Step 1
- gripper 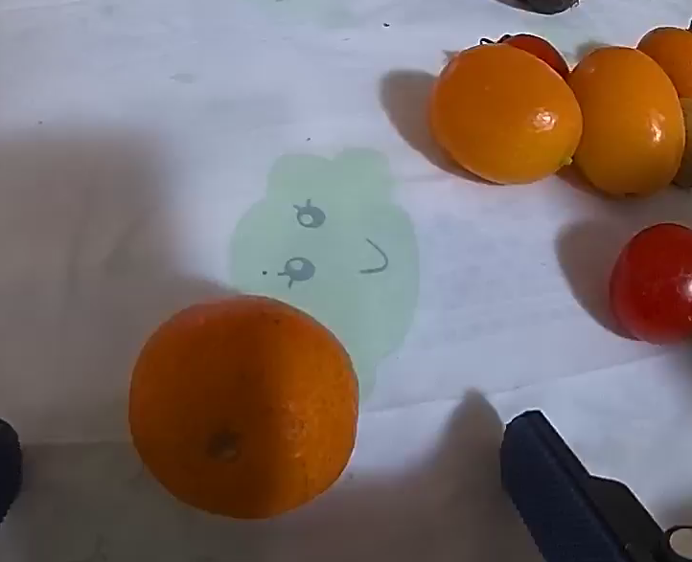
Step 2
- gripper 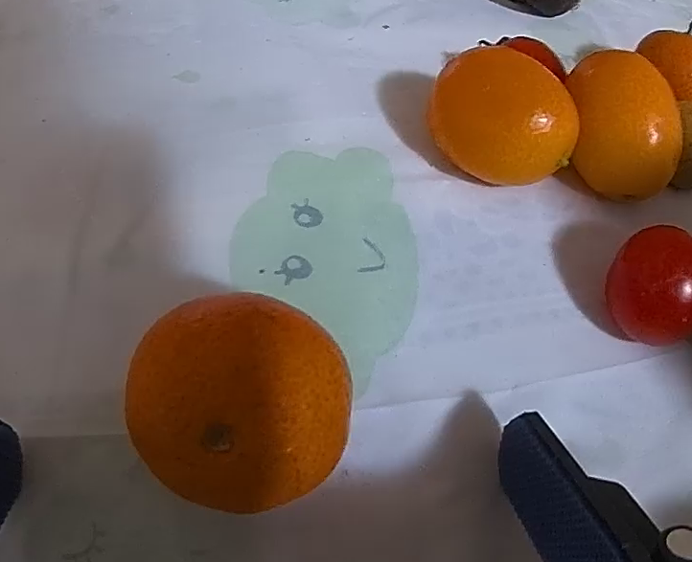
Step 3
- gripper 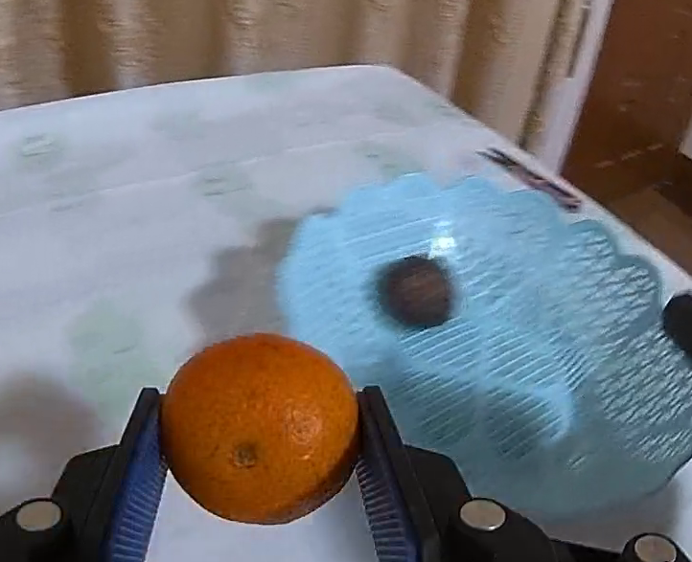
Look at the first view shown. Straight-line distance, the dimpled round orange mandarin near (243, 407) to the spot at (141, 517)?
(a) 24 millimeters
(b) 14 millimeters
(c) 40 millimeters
(c)
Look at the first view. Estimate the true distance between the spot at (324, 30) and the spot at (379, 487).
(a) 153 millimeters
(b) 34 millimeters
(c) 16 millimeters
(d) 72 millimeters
(a)
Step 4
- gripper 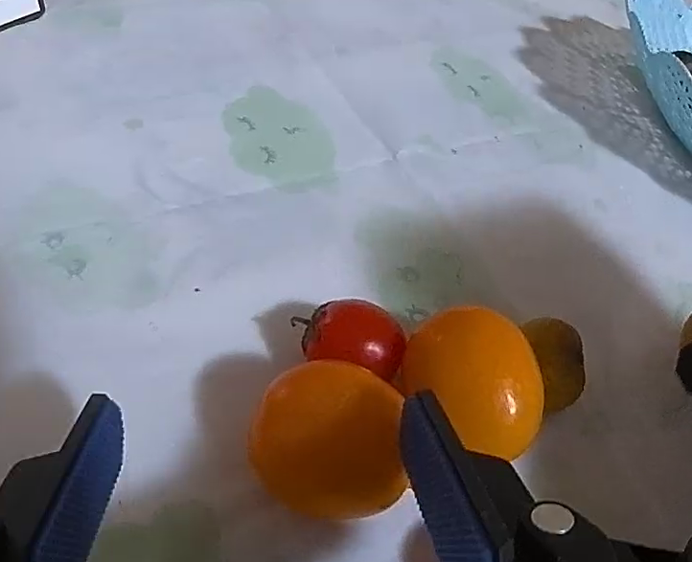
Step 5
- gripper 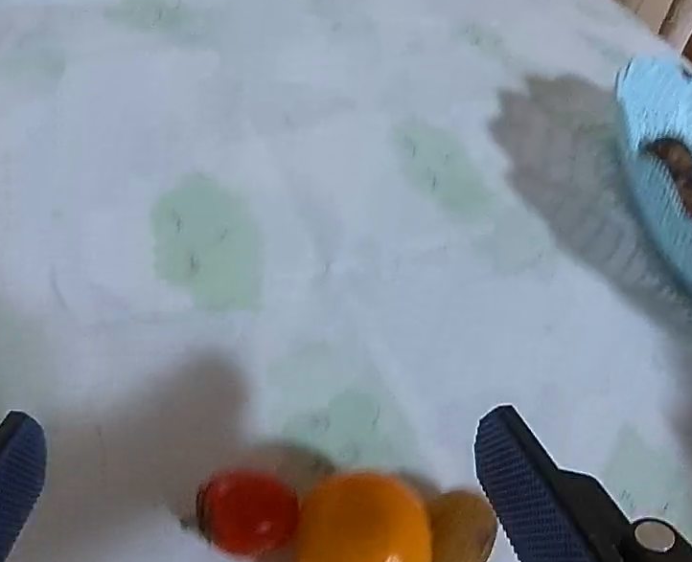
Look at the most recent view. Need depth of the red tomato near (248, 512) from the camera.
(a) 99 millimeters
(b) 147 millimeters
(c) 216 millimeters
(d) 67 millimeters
(b)
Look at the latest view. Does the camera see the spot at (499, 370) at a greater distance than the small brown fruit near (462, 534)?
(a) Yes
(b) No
(a)
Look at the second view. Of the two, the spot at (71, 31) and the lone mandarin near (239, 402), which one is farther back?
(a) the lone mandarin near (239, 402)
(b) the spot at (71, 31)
(b)
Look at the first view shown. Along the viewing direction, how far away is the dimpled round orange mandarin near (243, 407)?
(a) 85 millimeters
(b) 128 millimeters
(a)
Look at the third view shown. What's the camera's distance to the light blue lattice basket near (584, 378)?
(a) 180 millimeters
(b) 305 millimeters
(b)
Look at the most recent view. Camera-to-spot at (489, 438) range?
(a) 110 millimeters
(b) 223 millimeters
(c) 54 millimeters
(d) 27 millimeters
(a)
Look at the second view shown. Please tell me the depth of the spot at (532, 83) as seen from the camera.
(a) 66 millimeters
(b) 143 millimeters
(b)
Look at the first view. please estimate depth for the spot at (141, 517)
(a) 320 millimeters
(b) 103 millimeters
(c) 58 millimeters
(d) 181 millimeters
(b)
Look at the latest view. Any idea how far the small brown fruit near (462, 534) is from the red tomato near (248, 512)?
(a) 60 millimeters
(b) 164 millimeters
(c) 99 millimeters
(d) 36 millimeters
(a)
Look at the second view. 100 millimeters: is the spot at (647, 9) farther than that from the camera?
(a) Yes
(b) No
(a)
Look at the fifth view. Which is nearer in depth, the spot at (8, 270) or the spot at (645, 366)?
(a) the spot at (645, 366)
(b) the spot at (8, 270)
(b)
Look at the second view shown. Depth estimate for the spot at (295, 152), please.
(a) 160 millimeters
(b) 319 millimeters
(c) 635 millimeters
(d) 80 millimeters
(a)
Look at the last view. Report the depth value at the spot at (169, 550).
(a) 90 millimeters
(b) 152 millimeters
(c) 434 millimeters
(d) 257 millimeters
(b)
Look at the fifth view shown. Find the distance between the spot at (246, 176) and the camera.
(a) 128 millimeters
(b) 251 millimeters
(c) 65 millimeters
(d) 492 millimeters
(b)
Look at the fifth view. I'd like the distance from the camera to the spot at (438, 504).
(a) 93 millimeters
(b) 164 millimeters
(b)
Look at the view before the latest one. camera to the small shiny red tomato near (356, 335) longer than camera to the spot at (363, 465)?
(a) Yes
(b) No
(a)
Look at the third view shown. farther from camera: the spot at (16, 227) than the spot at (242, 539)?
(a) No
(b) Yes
(b)
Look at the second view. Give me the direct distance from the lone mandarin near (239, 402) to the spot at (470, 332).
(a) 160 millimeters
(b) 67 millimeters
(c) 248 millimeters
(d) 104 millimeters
(b)
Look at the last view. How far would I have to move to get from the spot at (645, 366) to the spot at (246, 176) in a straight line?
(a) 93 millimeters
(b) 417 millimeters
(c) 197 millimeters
(c)
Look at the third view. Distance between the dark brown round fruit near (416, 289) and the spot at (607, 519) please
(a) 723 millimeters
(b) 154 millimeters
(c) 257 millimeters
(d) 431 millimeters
(b)
